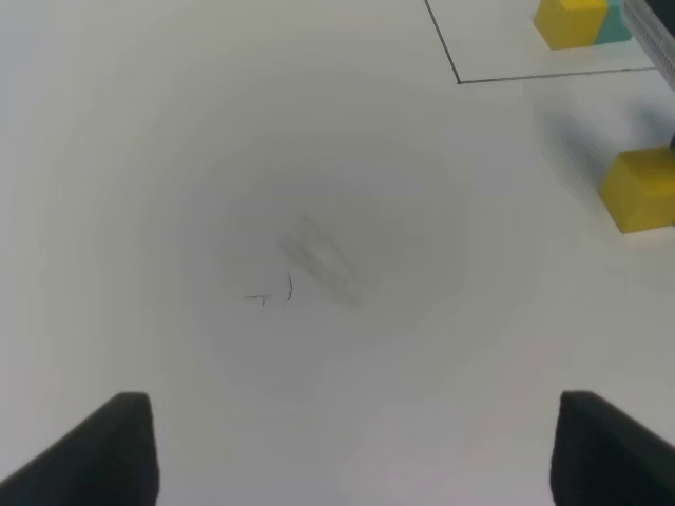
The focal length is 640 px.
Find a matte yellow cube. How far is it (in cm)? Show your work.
Position in the image: (638, 187)
Edge pixels: (637, 151), (637, 230)
Span in pixels = 230 - 151 = 79 px
True span: about 5.3 cm
Distance = focal length * true span / span in pixels = 640 * 5.3 / 79 = 42.9 cm
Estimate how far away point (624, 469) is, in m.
0.097
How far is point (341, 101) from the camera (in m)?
0.501
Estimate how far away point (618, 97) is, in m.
0.523
